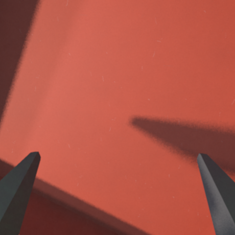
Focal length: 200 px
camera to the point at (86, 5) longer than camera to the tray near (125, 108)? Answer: no
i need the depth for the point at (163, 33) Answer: 12.3 cm
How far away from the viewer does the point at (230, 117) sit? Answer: 13.6 cm
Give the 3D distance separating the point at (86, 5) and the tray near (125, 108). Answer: 7.2 cm
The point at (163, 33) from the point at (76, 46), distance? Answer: 5.8 cm
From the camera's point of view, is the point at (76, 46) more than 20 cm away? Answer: no
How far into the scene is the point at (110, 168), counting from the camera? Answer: 16.6 cm
